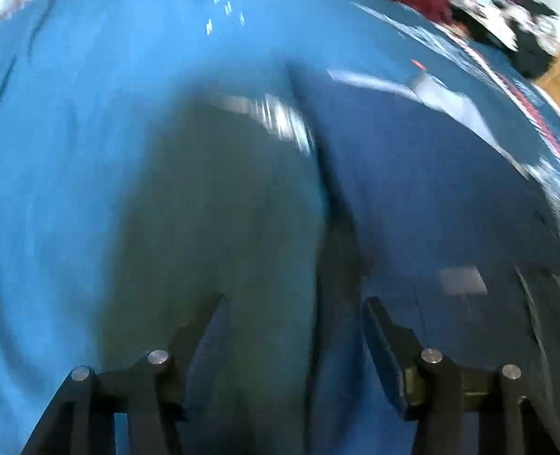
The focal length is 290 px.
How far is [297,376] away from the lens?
142mm

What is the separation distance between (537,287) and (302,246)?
296 millimetres

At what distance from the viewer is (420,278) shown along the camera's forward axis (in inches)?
7.66

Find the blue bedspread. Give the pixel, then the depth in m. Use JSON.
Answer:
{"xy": [67, 129], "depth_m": 0.157}

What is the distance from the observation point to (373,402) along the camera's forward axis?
5.23 inches

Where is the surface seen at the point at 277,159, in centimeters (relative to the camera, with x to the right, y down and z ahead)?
(-0.2, -5.1, 21.0)

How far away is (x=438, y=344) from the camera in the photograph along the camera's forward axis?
169 mm

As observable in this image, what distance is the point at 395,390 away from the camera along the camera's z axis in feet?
0.22

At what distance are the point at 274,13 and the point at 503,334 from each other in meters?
0.52

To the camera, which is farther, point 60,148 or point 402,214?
point 402,214

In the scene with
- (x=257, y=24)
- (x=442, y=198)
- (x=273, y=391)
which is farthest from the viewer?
(x=257, y=24)

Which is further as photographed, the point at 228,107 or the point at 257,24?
the point at 257,24

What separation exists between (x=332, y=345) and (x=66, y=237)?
0.569 feet

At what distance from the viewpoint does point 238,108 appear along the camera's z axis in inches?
8.87

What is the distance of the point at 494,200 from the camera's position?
27.3 cm

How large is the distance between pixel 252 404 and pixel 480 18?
177.0 centimetres

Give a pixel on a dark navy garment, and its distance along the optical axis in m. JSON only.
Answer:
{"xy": [431, 198], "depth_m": 0.244}

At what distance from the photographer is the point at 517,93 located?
28.57 inches

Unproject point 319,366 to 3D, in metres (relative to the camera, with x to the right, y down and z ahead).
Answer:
(0.021, 0.078, 0.146)
